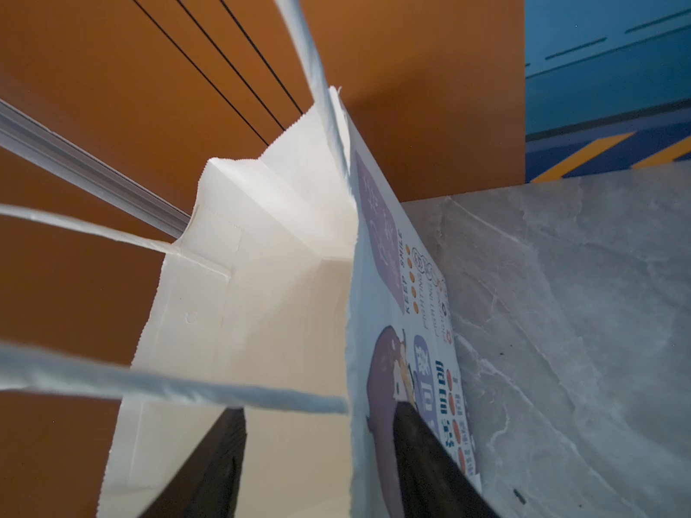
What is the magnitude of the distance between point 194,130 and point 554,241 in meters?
0.444

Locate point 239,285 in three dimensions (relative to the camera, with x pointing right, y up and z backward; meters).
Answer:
(-0.082, -0.019, -0.217)

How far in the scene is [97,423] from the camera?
0.469 metres

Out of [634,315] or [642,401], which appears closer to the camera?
[642,401]

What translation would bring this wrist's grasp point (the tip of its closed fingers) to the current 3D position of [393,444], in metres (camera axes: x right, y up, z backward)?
(0.026, -0.013, -0.011)

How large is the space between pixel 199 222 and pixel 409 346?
15.7cm

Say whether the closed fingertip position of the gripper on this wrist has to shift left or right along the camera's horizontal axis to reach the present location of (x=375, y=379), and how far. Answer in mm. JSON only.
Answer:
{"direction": "right", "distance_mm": 20}

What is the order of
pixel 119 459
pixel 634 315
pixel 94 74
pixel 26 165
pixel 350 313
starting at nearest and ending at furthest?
pixel 350 313 → pixel 119 459 → pixel 634 315 → pixel 94 74 → pixel 26 165

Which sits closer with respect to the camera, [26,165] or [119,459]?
[119,459]

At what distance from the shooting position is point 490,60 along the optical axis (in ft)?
0.798

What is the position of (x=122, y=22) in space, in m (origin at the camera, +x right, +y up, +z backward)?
(-0.207, 0.206, -0.246)

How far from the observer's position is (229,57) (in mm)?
266

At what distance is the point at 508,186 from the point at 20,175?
69.3cm

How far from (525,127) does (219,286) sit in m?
0.313

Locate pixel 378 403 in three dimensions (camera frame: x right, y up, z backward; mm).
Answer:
(10, -45, -99)

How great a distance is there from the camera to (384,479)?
3.49 inches

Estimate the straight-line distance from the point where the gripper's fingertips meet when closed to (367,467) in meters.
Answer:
0.021

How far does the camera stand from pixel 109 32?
0.256 metres

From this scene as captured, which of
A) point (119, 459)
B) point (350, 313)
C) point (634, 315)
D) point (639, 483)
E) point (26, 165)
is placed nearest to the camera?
point (350, 313)

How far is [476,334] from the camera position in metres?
0.329

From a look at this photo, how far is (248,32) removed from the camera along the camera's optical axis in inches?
9.59

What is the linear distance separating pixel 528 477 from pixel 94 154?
0.692 meters

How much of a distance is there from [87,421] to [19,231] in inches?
12.10

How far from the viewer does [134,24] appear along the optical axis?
24.7 centimetres

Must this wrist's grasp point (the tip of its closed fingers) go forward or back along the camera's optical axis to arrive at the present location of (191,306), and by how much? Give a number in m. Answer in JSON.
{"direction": "forward", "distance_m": 0.096}

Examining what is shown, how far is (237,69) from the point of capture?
277 millimetres

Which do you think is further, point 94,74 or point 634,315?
point 94,74
